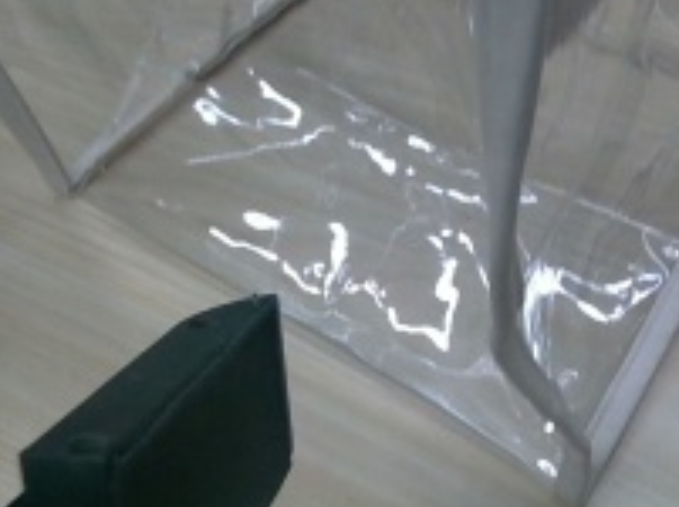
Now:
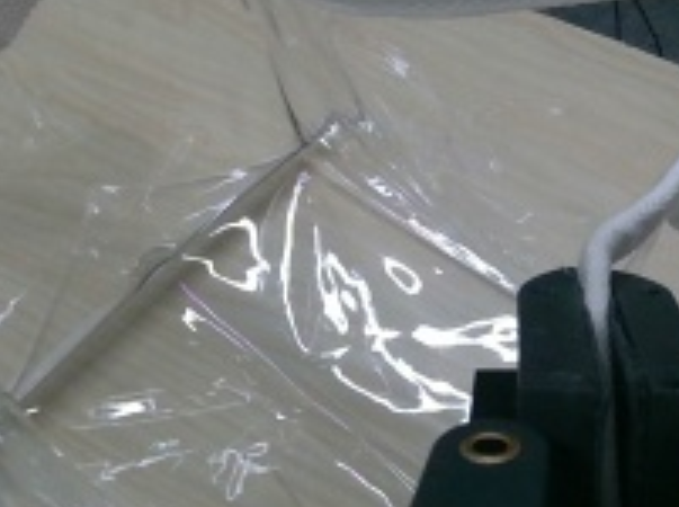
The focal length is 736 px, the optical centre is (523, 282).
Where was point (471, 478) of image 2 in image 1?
on the gripper
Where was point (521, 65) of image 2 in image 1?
out of view
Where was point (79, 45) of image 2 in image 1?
out of view
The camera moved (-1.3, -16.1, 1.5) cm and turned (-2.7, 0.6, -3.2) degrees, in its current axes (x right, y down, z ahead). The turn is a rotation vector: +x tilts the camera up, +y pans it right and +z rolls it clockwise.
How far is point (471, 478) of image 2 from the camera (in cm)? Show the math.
In image 1: it moves with the camera, so can't triangulate
Depth by eye ≈ 6.8 cm
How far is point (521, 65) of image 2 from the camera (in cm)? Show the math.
In image 1: out of view, so can't triangulate
Depth by eye ≈ 42.3 cm
